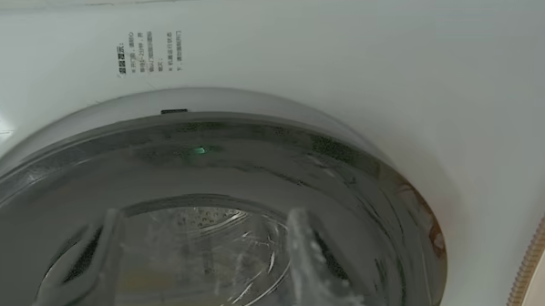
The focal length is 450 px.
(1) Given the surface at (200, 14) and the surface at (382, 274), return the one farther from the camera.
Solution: The surface at (382, 274).
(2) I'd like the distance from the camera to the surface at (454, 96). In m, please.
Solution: 0.420 m.
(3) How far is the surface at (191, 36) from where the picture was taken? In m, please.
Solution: 0.329 m.
